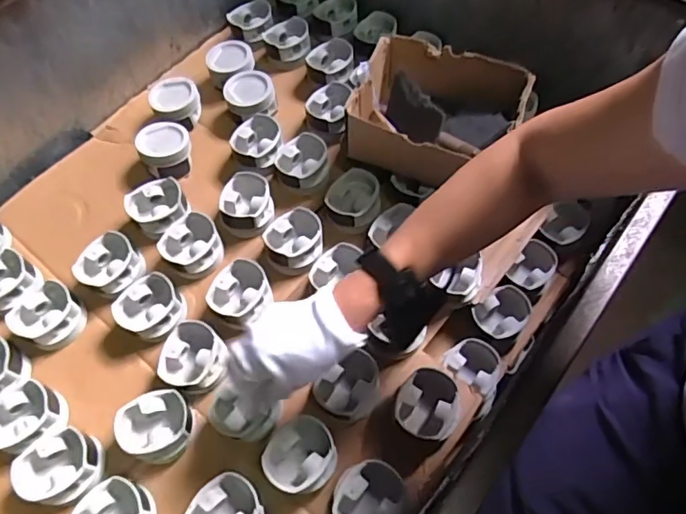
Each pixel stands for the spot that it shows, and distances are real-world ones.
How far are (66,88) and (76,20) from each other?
0.330 ft

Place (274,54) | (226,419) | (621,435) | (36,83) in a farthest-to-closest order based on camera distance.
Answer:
(274,54) → (36,83) → (226,419) → (621,435)

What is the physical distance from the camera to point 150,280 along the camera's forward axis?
657mm

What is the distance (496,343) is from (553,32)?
0.429m

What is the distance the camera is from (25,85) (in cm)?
73.4

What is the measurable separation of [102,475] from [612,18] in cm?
79.8

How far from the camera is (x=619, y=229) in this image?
46.2 centimetres

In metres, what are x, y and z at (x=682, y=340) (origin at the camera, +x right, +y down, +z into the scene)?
(0.313, 0.078, 0.491)

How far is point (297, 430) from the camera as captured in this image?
577 millimetres

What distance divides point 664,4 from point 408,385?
0.523m

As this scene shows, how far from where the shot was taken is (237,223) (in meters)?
0.697

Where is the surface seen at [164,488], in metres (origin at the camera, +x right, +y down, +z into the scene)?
(-0.196, 0.255, 0.579)

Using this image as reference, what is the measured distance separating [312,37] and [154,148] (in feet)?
1.080

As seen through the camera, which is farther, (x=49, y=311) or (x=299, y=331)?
(x=49, y=311)

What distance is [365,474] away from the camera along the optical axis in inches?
21.98

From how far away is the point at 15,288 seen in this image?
66.7cm

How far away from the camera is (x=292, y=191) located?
761 millimetres

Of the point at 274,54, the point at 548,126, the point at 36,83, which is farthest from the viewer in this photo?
the point at 274,54

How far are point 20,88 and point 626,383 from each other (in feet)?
2.709

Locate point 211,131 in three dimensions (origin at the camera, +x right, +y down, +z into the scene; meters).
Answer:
(-0.210, -0.199, 0.839)

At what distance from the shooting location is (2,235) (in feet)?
2.362

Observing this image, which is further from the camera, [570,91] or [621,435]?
[570,91]

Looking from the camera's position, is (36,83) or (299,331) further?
(36,83)
